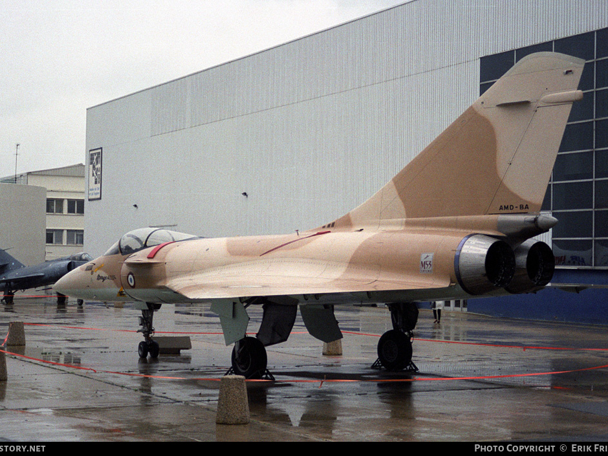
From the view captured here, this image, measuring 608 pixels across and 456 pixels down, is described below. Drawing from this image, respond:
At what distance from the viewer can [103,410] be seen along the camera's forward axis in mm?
9328

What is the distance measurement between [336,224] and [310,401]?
14.1 feet

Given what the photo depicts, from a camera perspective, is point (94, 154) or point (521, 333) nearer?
point (521, 333)

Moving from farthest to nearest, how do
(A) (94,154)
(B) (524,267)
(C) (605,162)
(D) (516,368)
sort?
(A) (94,154) → (C) (605,162) → (D) (516,368) → (B) (524,267)

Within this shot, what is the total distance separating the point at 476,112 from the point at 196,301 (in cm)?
584

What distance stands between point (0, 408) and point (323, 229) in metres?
6.78

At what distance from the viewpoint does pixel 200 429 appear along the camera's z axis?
823 centimetres

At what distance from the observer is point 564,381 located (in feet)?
42.1

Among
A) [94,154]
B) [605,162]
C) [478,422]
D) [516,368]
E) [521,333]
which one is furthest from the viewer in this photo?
[94,154]

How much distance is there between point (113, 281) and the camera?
53.0 ft

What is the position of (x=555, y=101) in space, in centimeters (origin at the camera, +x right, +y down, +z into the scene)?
(379, -190, 1114)

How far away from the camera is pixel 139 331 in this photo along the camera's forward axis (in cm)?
1599

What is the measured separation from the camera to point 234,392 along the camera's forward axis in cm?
841

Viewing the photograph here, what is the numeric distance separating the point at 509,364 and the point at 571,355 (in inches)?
117

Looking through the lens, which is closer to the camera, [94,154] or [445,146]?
[445,146]

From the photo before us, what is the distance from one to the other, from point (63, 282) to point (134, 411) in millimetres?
8929

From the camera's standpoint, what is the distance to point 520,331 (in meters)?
24.9

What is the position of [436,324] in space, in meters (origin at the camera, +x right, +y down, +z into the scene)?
(4.93, 3.57, 27.34)

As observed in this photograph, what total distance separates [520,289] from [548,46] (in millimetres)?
22179

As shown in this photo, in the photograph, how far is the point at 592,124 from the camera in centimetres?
2976

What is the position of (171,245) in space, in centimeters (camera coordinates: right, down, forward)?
(-277, 37, 1540)

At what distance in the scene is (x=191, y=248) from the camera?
1481 cm

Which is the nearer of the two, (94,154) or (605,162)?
(605,162)
